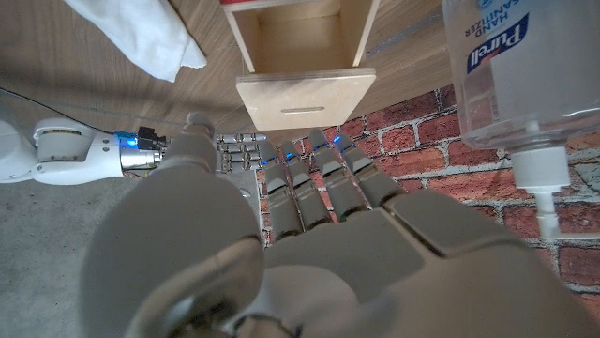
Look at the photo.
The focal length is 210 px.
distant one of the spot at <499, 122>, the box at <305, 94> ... The box at <305, 94>
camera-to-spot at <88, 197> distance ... 63.1cm
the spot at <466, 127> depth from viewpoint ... 20.8cm
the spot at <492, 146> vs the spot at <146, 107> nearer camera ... The spot at <492, 146>
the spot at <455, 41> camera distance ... 21.3cm
